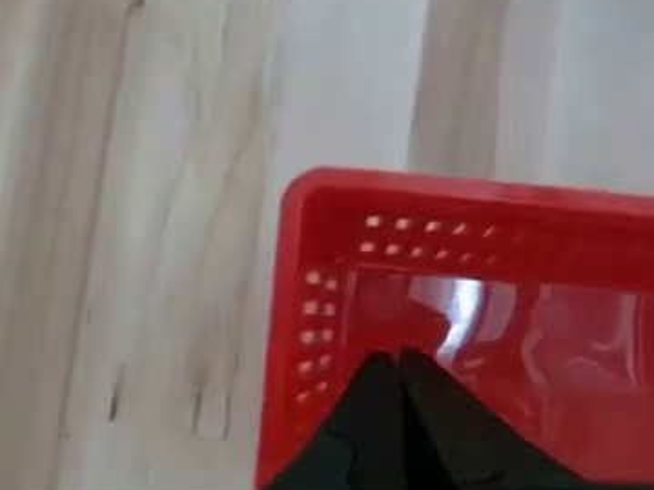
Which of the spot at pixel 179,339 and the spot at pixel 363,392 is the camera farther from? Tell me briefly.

My answer is the spot at pixel 179,339.

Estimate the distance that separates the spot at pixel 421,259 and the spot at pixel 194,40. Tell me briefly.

Roughly 4.2 inches.

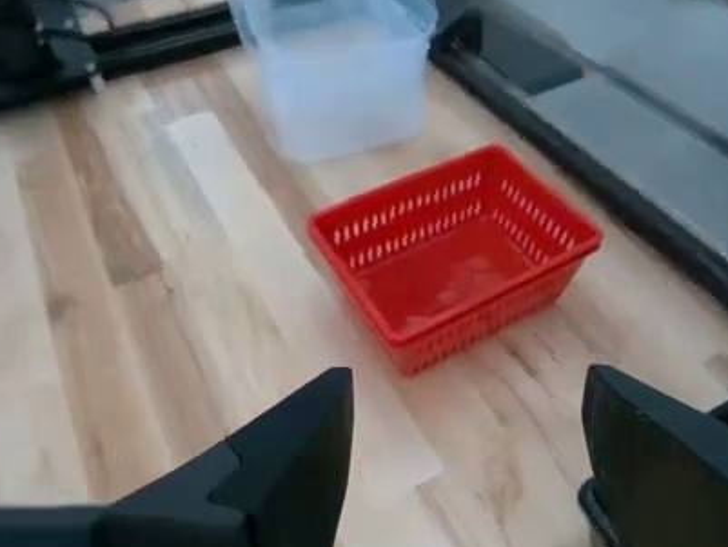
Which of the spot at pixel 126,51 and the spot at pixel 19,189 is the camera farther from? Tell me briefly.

My answer is the spot at pixel 126,51.

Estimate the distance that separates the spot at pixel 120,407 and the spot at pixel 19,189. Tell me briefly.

Roughly 10.2 inches.

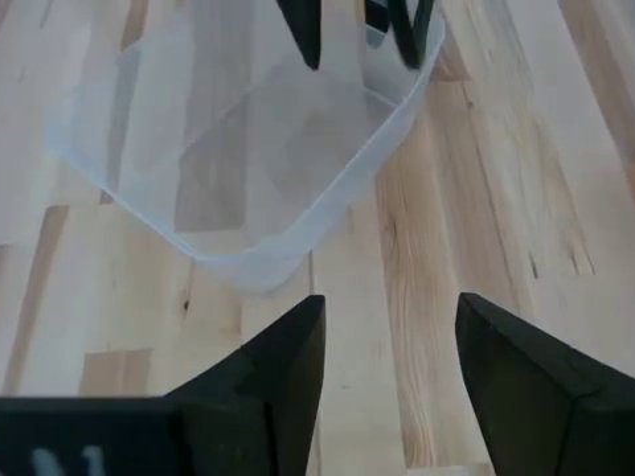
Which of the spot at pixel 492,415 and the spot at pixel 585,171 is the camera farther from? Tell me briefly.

My answer is the spot at pixel 585,171.

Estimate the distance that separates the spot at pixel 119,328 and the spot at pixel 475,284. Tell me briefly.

Roughly 8.5 inches.

